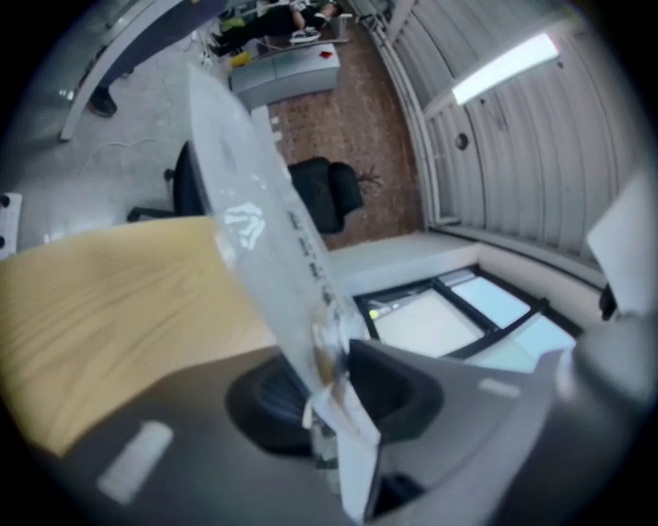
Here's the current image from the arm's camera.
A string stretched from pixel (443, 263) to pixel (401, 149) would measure 6.3 ft.
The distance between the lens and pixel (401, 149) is 6.7 ft.
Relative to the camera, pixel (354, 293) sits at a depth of 5.1 ft.
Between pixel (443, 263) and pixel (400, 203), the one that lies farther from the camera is pixel (400, 203).
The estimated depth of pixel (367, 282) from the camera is 5.0 ft.
